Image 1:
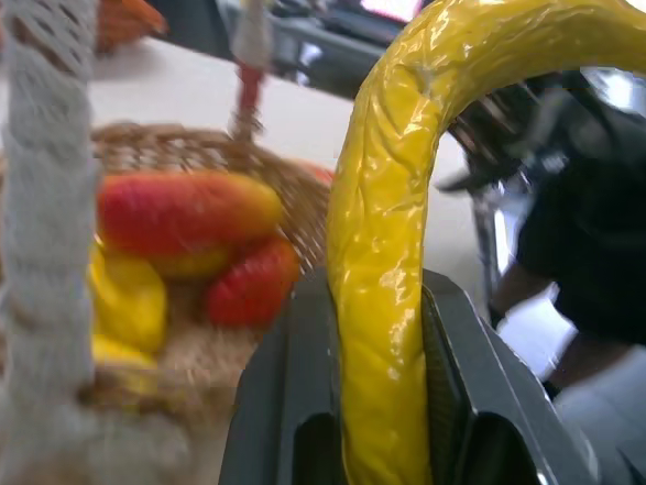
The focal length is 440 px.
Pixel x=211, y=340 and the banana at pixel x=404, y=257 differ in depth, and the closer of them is the banana at pixel x=404, y=257.
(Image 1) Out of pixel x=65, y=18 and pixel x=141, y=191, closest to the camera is pixel x=65, y=18.
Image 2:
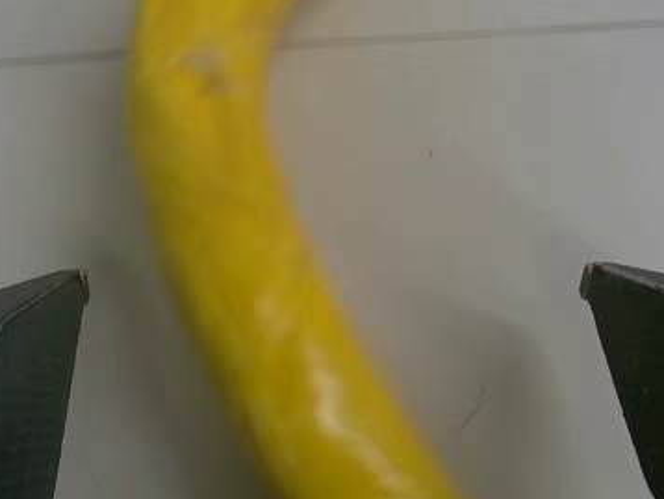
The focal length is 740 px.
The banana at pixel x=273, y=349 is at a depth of 3 in.
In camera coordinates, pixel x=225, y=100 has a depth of 4 in.
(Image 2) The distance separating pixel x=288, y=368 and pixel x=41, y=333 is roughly 1 in.
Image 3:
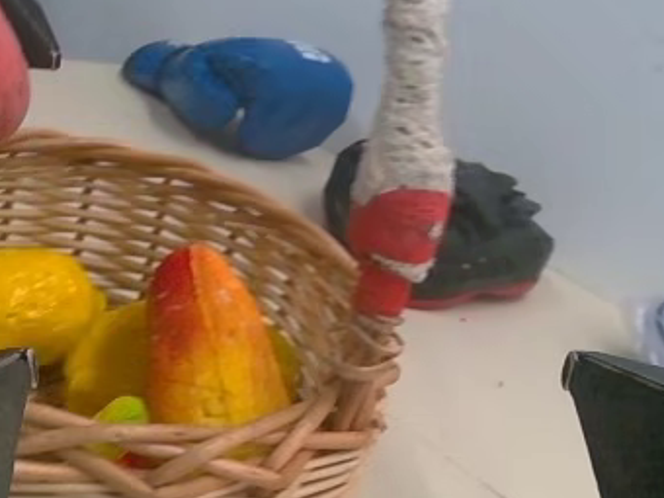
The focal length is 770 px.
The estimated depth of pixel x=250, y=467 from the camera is 7 in.
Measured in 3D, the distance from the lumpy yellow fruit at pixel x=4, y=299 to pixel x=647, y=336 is 19 in.
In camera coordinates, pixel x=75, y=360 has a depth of 12 in.
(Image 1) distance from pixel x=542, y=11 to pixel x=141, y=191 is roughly 7 in
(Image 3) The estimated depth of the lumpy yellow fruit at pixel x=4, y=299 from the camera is 11 in.
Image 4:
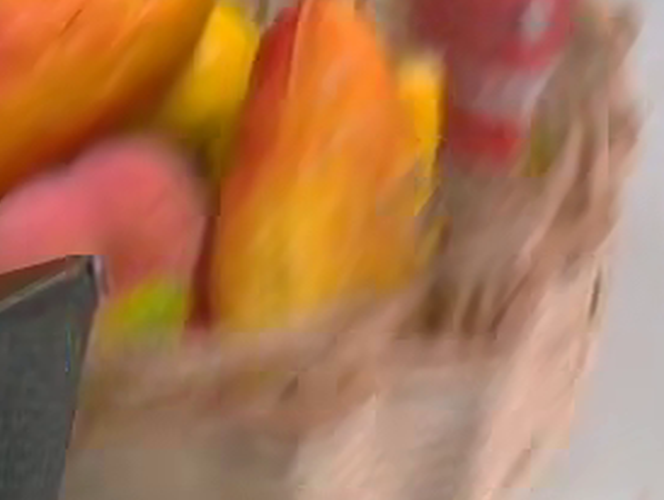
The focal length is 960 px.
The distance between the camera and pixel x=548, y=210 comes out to 6 in.
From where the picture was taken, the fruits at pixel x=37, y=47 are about 8 in away.
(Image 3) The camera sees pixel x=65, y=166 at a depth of 13 in.
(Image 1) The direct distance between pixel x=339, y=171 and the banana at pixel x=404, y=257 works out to 1 in.
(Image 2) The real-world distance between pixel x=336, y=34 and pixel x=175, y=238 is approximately 3 in.
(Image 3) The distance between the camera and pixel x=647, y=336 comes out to 23 in.
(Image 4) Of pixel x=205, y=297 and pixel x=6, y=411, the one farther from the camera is pixel x=205, y=297.
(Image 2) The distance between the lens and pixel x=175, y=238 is 3 in.
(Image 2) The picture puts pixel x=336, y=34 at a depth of 6 in.
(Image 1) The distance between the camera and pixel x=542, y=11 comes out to 4 in.
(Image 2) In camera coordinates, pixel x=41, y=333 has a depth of 3 in.
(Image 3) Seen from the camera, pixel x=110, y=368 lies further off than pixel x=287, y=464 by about 4 in.
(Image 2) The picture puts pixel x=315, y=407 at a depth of 3 in.
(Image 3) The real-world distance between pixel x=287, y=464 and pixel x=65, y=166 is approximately 7 in.
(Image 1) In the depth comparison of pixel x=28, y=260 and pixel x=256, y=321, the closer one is pixel x=28, y=260.
